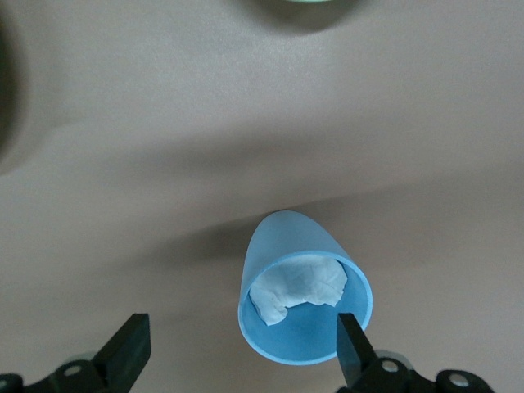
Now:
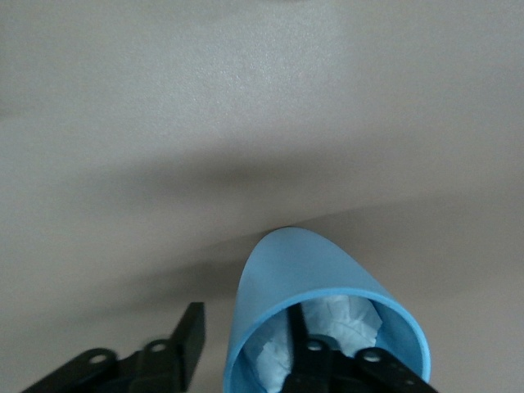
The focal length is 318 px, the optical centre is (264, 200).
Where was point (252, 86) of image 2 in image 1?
[258, 100]
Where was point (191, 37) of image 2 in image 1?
[212, 62]
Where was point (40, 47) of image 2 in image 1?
[100, 69]
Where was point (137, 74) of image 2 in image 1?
[171, 90]
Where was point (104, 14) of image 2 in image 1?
[147, 45]
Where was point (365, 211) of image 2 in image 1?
[343, 196]
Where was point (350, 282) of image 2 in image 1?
[319, 243]
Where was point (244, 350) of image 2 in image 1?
[249, 291]
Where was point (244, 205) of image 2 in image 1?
[250, 190]
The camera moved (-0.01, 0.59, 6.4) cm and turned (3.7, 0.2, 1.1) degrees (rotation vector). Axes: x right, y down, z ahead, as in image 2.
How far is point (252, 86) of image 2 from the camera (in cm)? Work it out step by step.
In image 1: (258, 100)
Lens distortion: small
Without the rotation = (258, 100) rotated by (-3.7, -0.2, -1.1) degrees = (255, 122)
Disparity in y = 122 - 86 = 36 px
Pixels from centre = 122 - 200 = -78 px
Depth = (focal length * move down - pixels from centre * move ahead) / disparity = (318 * 0.59 - (-78) * 6.4) / 36 = (187.62 - (-499.2)) / 36 = 686.82 / 36 = 19.1 cm
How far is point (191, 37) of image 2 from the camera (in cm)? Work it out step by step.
In image 1: (212, 62)
Lens distortion: small
Without the rotation = (212, 62) rotated by (-3.7, -0.2, -1.1) degrees = (210, 87)
Disparity in y = 87 - 37 = 50 px
Pixels from centre = 87 - 200 = -113 px
Depth = (focal length * move down - pixels from centre * move ahead) / disparity = (318 * 0.59 - (-113) * 6.4) / 50 = (187.62 - (-723.2)) / 50 = 910.82 / 50 = 18.2 cm
